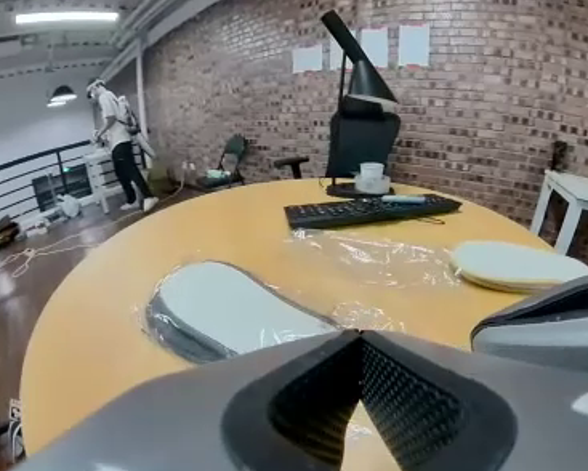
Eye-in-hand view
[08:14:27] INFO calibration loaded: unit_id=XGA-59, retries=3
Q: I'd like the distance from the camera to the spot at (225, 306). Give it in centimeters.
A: About 28.5 cm
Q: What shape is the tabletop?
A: Round
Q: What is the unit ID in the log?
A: XGA-59
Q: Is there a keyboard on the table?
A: Yes, a black one
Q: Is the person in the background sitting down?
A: No, the person is standing.
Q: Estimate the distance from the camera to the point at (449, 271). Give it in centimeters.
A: About 33.5 cm
